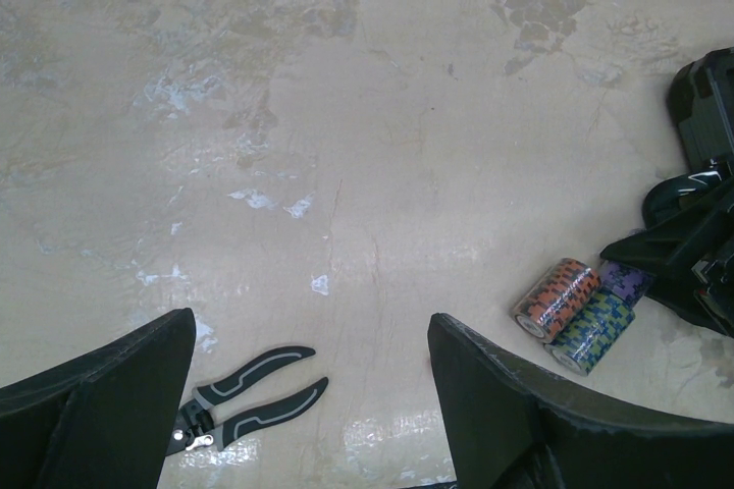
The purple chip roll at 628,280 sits 0.345 m from the gripper's fingertips.
